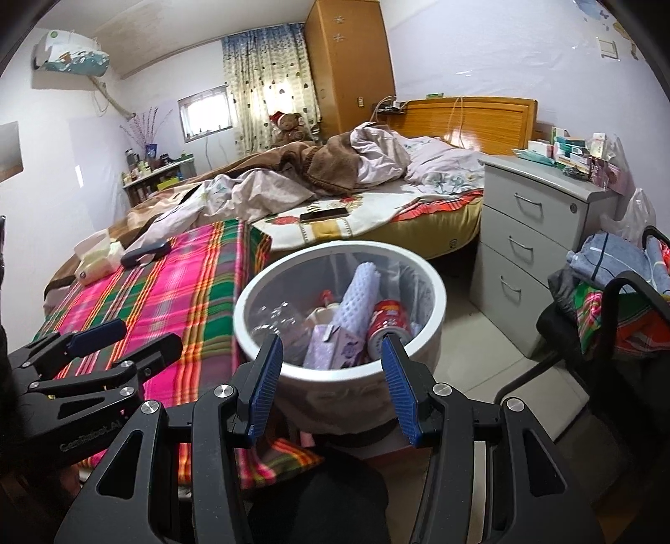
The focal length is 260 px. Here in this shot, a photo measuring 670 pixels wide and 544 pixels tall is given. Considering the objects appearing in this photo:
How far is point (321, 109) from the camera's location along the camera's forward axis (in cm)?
215.7

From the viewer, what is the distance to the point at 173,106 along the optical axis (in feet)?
6.385

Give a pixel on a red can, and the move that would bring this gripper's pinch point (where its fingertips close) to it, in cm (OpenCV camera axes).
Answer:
[390, 320], offset (6.4, 0.9, 13.5)

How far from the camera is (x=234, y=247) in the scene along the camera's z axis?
0.444 m

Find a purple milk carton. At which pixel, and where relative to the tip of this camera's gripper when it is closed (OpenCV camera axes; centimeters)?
(335, 350), offset (0.6, 3.5, 11.9)

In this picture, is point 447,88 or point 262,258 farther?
point 447,88

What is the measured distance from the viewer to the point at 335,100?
5.578ft

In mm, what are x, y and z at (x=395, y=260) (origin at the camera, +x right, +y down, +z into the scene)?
(92, -25, 348)

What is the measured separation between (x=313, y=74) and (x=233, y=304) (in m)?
2.695

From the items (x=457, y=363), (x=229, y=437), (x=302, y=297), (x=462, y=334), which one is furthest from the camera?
(x=462, y=334)

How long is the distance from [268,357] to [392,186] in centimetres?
107.0

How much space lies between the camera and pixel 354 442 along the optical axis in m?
0.351

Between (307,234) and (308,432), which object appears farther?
(307,234)

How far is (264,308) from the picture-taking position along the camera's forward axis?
329 mm

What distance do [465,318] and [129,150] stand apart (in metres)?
3.221

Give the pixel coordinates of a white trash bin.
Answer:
[251,301]

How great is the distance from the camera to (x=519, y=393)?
56.2 cm

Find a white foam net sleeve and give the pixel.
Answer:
[361, 293]

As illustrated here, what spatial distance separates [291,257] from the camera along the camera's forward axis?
36.9 cm

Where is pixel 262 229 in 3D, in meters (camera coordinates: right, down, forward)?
(-0.207, -0.152, 0.791)
